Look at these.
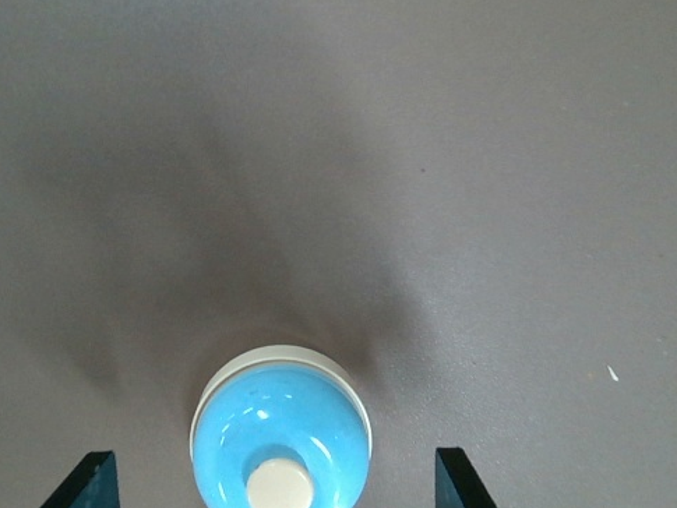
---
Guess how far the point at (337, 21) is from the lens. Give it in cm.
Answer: The point at (337, 21) sits about 18.5 cm away.
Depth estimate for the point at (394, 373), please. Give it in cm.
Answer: It's about 19.7 cm away.
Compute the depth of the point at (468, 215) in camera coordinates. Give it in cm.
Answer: That's 19.4 cm.
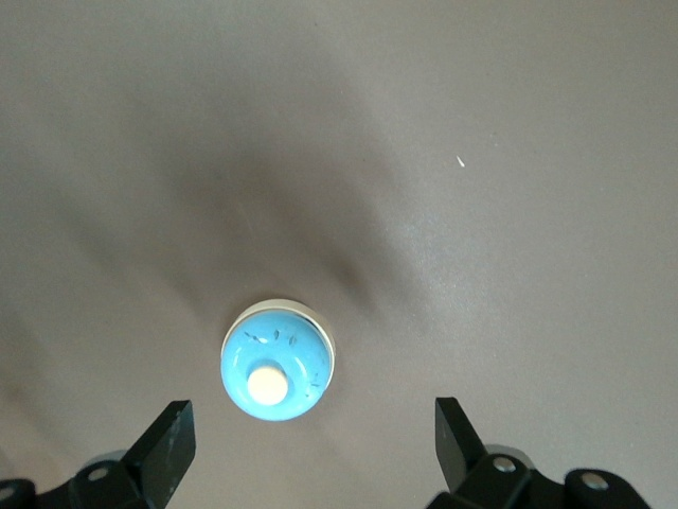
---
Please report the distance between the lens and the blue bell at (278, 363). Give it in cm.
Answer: Estimated at 20.0 cm.
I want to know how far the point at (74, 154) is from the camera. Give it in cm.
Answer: I'd say 21.9 cm.
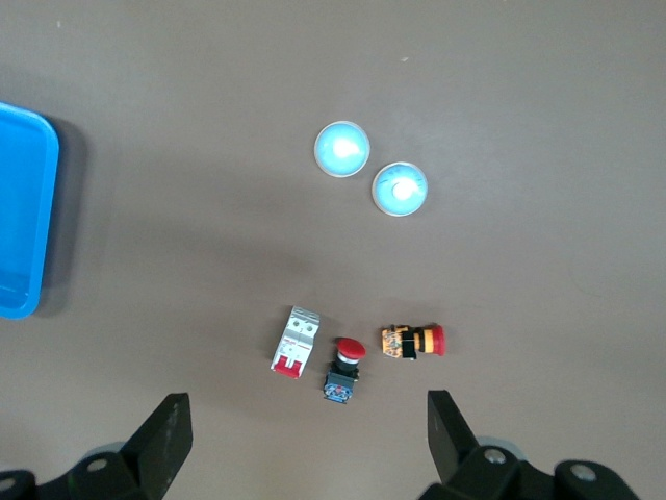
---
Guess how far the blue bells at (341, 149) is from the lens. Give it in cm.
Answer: Approximately 44.2 cm.
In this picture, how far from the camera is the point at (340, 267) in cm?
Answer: Approximately 51.1 cm.
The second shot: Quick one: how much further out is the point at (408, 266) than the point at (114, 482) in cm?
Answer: Roughly 13.0 cm farther from the camera.
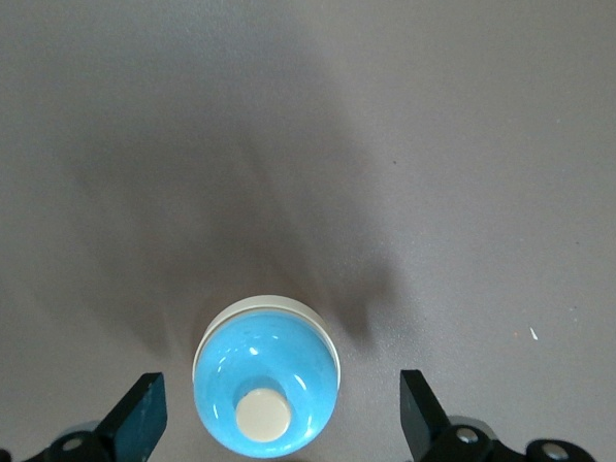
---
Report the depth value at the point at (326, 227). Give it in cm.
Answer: 17.6 cm, roughly.
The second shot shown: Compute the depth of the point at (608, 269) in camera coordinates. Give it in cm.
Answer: Looks like 22.9 cm.
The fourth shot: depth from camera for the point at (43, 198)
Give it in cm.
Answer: 17.0 cm, roughly.
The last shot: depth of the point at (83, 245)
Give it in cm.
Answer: The depth is 17.2 cm.
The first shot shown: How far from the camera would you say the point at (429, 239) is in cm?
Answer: 19.4 cm.
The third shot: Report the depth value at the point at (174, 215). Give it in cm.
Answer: The camera is 50.7 cm from the point at (174, 215).
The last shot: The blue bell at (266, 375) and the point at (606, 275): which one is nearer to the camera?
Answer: the blue bell at (266, 375)
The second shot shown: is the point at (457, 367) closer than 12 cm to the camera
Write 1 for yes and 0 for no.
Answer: 0
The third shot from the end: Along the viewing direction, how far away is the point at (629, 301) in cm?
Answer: Roughly 23.1 cm.
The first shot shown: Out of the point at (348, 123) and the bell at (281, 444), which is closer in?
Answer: The bell at (281, 444).
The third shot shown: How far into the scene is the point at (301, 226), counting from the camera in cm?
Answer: About 50.3 cm from the camera.
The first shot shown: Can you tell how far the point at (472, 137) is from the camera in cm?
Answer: Somewhere near 19.2 cm.
